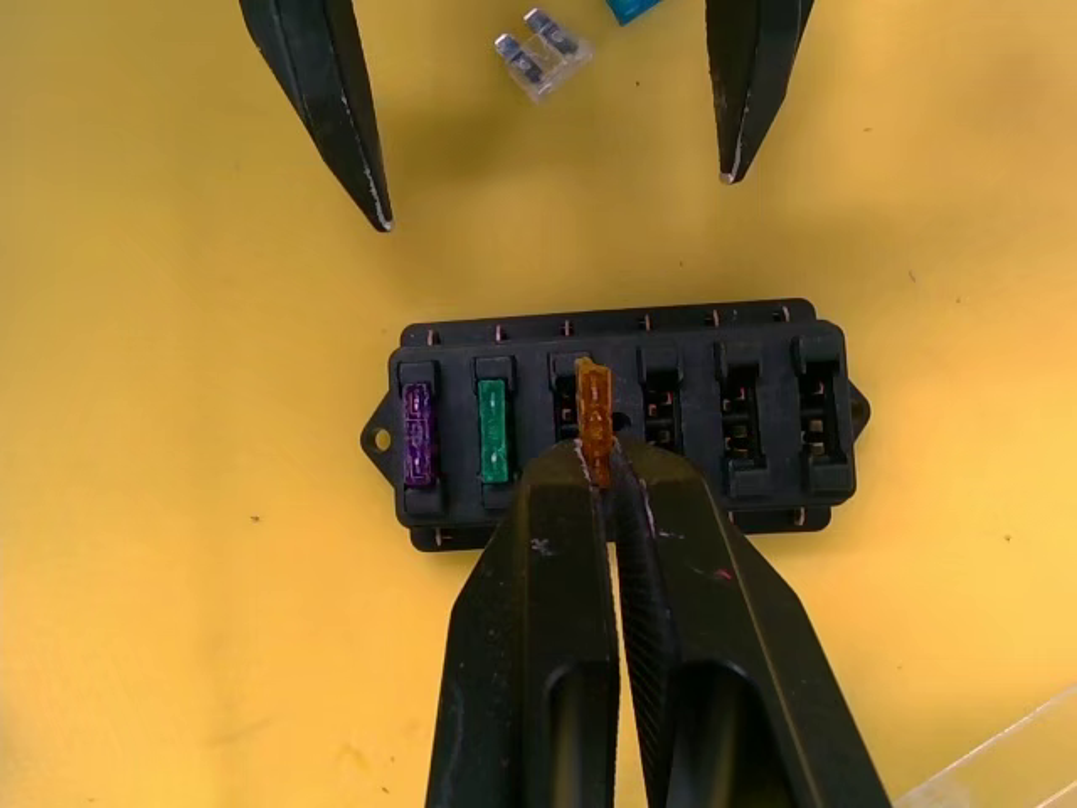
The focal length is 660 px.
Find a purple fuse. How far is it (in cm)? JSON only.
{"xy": [421, 475], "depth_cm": 12.3}
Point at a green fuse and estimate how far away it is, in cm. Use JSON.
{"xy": [492, 391], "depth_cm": 12.4}
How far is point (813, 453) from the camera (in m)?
0.124
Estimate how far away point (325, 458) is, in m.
0.151
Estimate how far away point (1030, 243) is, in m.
0.152
